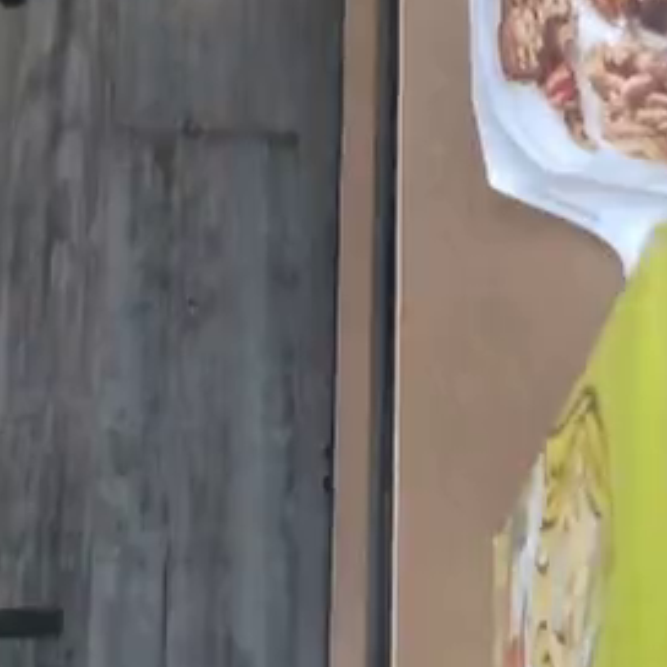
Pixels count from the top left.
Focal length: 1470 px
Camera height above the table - 265 millimeters
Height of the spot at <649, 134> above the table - 48 millimeters
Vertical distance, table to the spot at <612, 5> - 66 millimeters
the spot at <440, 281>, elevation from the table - 0 millimeters
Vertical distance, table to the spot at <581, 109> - 42 millimeters
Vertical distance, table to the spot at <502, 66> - 26 millimeters
